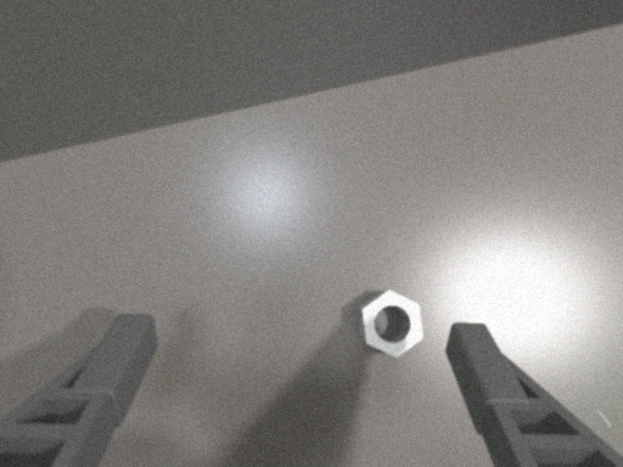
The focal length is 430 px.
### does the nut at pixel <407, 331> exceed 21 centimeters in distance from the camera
no

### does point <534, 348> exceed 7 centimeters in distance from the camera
yes

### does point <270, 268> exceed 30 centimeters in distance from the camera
no

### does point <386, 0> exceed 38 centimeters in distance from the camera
yes

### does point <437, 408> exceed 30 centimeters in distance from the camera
no

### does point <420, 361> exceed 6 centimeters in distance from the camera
yes

